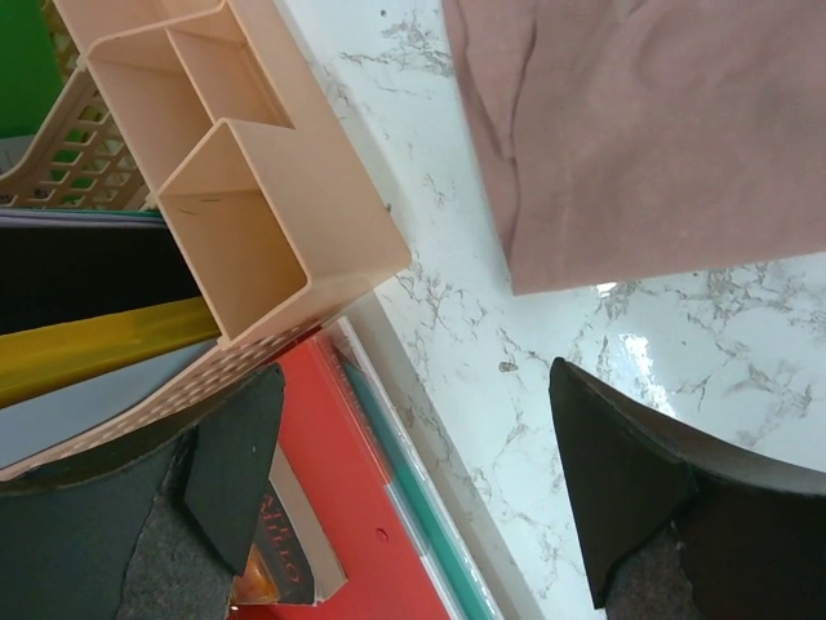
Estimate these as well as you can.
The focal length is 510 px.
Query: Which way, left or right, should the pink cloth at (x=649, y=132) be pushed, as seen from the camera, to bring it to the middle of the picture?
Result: left
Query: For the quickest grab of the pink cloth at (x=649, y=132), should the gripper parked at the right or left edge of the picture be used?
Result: right
